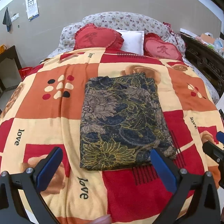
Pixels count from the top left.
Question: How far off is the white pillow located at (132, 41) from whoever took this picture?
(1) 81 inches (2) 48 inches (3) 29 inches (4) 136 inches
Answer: 3

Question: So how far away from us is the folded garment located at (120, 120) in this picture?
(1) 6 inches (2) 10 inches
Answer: 2

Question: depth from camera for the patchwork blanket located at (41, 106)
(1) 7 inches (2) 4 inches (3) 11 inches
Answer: 3

